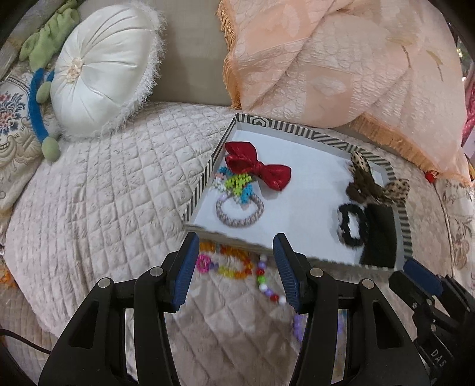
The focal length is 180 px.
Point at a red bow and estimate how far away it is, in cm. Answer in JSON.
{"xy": [241, 160], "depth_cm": 24.6}
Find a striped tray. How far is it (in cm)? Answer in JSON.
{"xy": [245, 122], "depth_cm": 32.1}
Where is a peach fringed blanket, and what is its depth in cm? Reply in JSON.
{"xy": [305, 74], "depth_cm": 29.4}
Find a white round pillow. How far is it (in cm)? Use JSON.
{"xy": [94, 102], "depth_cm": 26.1}
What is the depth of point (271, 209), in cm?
24.0
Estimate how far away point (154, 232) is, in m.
0.221
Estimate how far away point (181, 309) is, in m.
0.168
